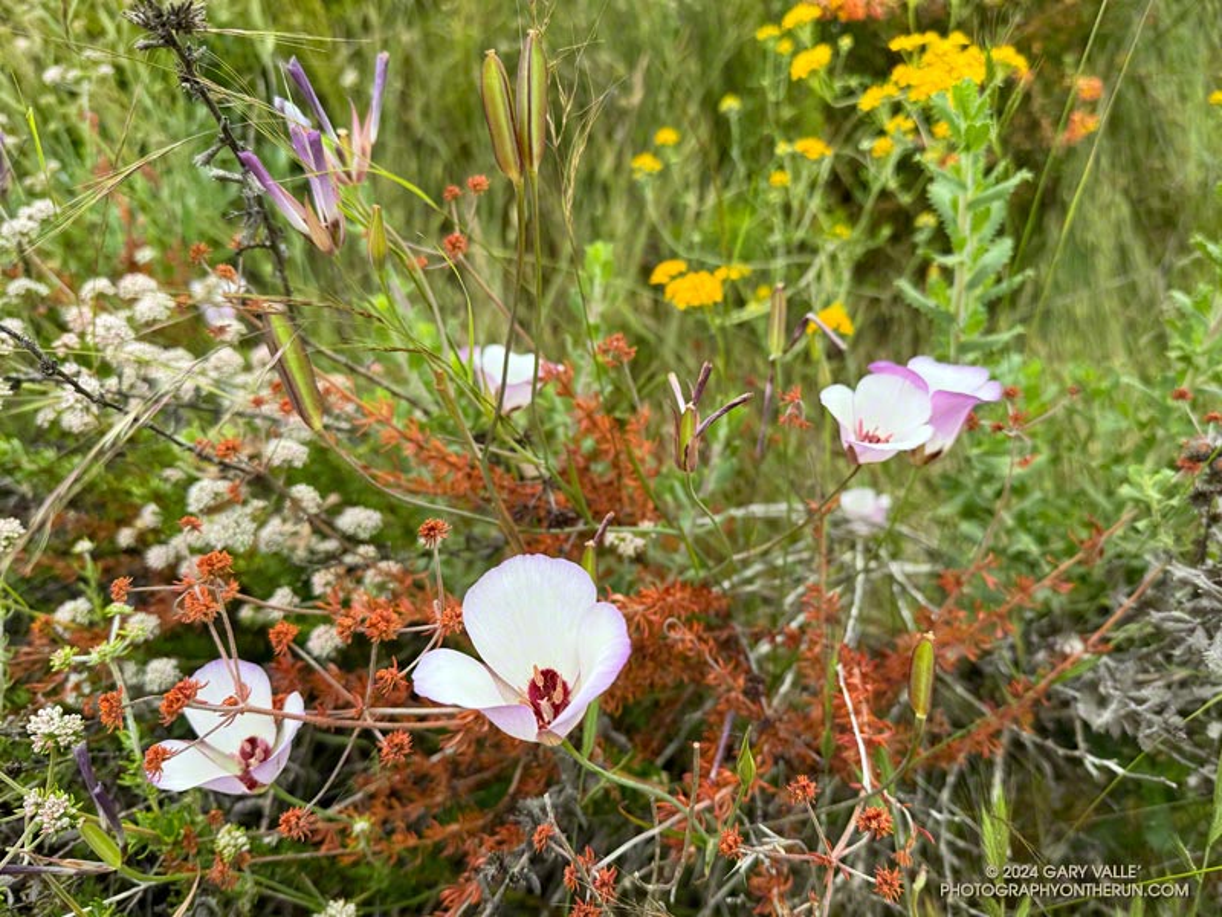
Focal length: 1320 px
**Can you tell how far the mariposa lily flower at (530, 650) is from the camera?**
Along the camera's viewing axis, the mariposa lily flower at (530, 650) is 37.8 cm out.

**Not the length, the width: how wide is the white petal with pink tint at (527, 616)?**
A gripper closing on the white petal with pink tint at (527, 616) needs an opening of about 3.8 cm.

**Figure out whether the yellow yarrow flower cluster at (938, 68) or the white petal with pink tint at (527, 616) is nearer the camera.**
Checking the white petal with pink tint at (527, 616) against the yellow yarrow flower cluster at (938, 68), the one with less depth is the white petal with pink tint.

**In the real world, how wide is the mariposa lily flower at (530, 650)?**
Width-wise, the mariposa lily flower at (530, 650) comes in at 5.6 cm.

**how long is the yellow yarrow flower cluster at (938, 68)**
End to end, the yellow yarrow flower cluster at (938, 68) spans about 6.6 cm.

